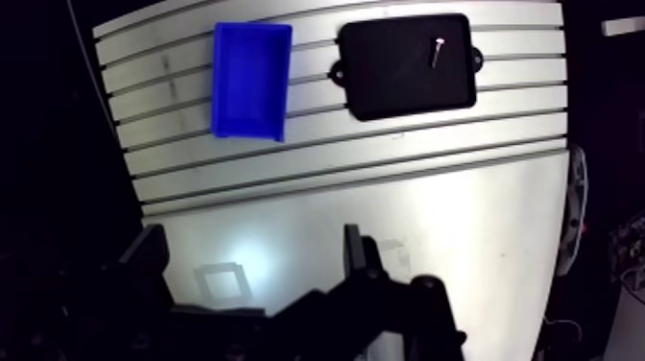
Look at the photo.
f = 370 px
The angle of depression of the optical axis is 71 degrees.
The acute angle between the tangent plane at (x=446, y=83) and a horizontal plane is 1 degree.
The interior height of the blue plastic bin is 7.0 cm.
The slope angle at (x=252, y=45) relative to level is 4 degrees.
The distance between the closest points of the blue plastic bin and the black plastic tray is 6.7 cm.
